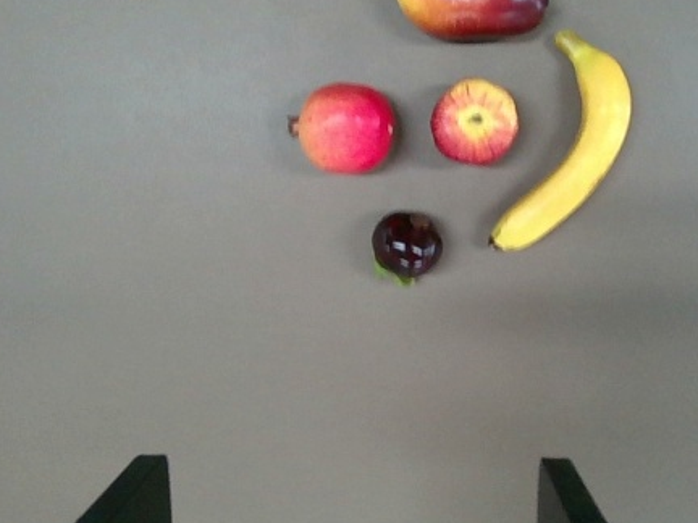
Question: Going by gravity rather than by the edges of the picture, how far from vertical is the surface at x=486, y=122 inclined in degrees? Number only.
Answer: 86

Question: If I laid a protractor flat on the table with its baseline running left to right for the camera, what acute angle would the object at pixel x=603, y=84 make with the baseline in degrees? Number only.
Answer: 74

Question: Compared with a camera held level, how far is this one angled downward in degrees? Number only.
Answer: 76

